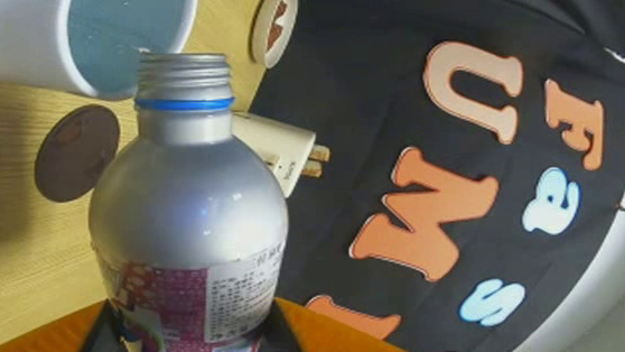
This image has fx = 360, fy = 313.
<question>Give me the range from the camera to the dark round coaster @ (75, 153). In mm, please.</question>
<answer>approximately 228 millimeters</answer>
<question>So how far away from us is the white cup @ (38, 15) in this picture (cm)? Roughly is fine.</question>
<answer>approximately 7 centimeters</answer>
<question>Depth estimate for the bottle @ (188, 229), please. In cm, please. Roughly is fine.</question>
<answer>approximately 9 centimeters</answer>
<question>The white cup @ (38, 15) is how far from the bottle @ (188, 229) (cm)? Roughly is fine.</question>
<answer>approximately 8 centimeters</answer>
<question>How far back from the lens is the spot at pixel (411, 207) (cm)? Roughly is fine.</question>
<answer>approximately 83 centimeters</answer>
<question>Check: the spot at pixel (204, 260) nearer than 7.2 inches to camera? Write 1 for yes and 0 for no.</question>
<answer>1</answer>
